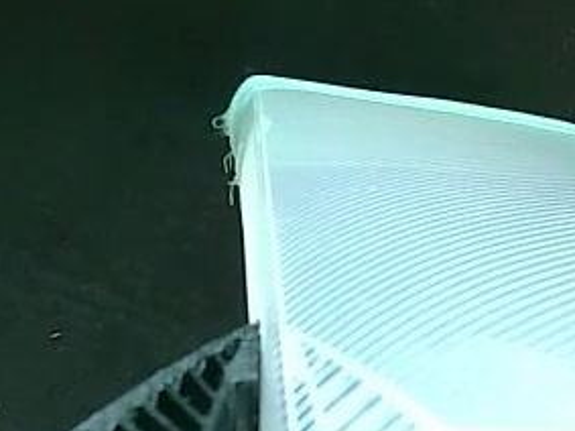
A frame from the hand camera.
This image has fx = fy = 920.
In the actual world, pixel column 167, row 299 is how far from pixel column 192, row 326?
Approximately 1.2 centimetres.

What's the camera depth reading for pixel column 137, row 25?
Approximately 32.1 centimetres.

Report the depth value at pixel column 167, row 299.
Approximately 30.2 centimetres.

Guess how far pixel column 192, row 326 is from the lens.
Approximately 30.0 centimetres.

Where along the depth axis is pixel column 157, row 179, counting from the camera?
Approximately 31.0 centimetres.

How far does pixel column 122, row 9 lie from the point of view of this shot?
Approximately 32.2 centimetres.

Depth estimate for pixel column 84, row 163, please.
Approximately 31.1 centimetres.

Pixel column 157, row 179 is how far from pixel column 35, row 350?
Approximately 6.7 centimetres.

